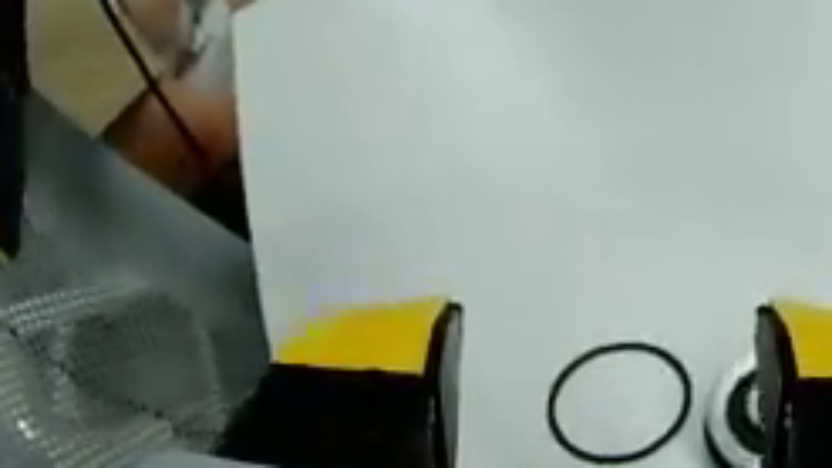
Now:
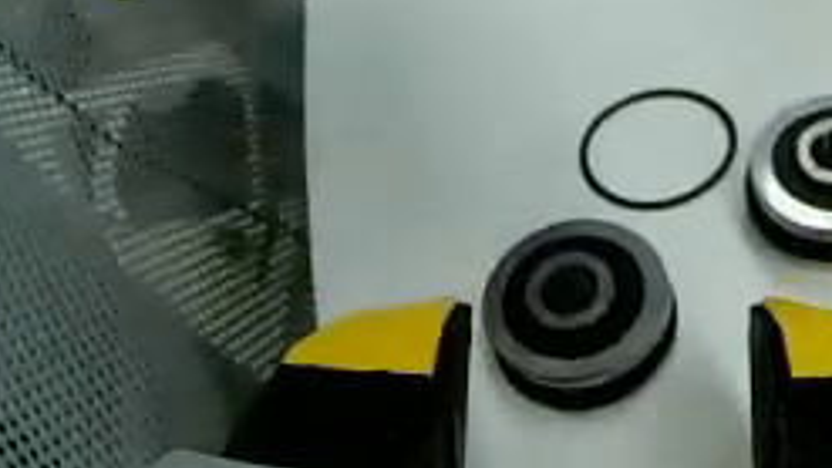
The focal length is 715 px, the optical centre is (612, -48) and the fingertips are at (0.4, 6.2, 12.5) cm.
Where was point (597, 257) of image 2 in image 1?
out of view
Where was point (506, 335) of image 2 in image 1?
out of view
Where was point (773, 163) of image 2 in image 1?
[728, 416]
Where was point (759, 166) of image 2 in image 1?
[716, 418]
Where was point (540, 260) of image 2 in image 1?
out of view
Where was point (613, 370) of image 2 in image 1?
out of view
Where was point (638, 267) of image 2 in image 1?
out of view
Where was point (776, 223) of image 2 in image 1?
out of view
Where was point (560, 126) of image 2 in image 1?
[526, 390]
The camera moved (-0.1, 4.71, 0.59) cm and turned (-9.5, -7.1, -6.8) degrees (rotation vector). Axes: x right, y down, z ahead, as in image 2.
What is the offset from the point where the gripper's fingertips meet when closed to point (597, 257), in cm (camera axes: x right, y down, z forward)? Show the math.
In image 1: out of view, so can't triangulate
Depth ≈ 14.6 cm
Right of the camera ≈ -0.3 cm
Down from the camera ≈ 6.7 cm
Offset = (right, down, depth) - fingertips = (-0.3, 6.7, 14.6) - (0.4, 6.2, 12.5) = (-0.7, 0.5, 2.1) cm
Is that point where the fingertips would close? no
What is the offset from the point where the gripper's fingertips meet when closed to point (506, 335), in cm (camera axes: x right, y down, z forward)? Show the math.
In image 1: out of view, so can't triangulate
Depth ≈ 13.5 cm
Right of the camera ≈ -2.2 cm
Down from the camera ≈ 8.1 cm
Offset = (right, down, depth) - fingertips = (-2.2, 8.1, 13.5) - (0.4, 6.2, 12.5) = (-2.6, 1.9, 1.0) cm
Is that point where the fingertips would close? no
